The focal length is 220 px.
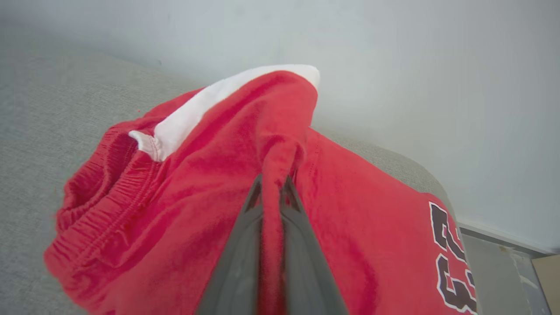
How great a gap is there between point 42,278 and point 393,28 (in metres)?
0.44

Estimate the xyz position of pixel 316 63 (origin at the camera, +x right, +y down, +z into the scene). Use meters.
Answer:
(0.059, -0.180, 0.349)

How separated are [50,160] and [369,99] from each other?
1.376 feet

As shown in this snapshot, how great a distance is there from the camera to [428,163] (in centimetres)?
45.8

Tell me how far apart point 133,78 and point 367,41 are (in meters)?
0.32

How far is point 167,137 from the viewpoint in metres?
0.15

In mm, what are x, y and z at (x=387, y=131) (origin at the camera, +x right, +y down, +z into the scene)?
(210, -84, 421)

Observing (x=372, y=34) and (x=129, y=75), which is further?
(x=372, y=34)

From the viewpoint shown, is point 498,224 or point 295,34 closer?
point 295,34

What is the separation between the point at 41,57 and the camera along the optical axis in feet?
0.71

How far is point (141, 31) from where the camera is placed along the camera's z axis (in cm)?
35.7

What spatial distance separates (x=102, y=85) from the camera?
0.729ft

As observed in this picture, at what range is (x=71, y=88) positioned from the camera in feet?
0.68

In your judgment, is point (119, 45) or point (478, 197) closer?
point (119, 45)

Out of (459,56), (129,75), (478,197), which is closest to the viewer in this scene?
(129,75)

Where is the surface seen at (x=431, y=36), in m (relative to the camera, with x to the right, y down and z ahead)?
(0.209, -0.190, 0.290)

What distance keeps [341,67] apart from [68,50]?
1.190 ft

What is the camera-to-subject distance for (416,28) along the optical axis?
28.7 cm

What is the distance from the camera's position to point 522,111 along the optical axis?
33.5 centimetres

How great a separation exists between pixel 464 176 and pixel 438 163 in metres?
0.07

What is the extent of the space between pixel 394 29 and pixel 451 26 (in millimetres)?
72

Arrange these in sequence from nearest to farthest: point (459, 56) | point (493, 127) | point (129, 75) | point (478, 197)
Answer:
1. point (129, 75)
2. point (459, 56)
3. point (493, 127)
4. point (478, 197)

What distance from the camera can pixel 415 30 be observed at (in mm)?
289
